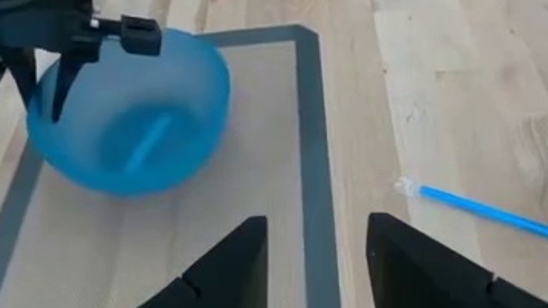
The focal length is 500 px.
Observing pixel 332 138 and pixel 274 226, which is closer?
pixel 274 226

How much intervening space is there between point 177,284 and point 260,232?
0.080 feet

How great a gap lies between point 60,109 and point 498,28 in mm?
424

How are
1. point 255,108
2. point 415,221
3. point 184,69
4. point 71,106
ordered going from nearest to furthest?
1. point 415,221
2. point 71,106
3. point 184,69
4. point 255,108

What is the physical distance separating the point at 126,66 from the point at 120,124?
54mm

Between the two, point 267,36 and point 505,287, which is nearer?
point 505,287

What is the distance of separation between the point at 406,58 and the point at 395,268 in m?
0.434

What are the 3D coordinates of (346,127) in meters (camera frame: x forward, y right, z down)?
(0.450, 0.065, -0.024)

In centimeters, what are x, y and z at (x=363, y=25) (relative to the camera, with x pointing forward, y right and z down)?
(53.0, 9.5, -13.8)

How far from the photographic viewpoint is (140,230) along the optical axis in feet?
1.350

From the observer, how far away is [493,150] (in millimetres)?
415

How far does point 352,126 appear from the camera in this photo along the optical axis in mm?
450

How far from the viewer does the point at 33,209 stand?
1.439 feet

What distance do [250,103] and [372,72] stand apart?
122 millimetres

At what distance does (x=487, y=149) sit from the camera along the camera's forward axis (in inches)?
16.42

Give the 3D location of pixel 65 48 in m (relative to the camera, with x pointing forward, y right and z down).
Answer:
(0.355, -0.151, -0.077)

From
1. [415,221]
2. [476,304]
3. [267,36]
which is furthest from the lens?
[267,36]

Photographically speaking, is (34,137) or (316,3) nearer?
(34,137)

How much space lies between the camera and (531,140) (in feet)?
1.366

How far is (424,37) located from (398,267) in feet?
1.521

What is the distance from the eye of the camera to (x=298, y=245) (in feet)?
1.265

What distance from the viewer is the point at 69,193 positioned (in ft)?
1.459

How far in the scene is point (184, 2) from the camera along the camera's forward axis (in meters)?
0.596
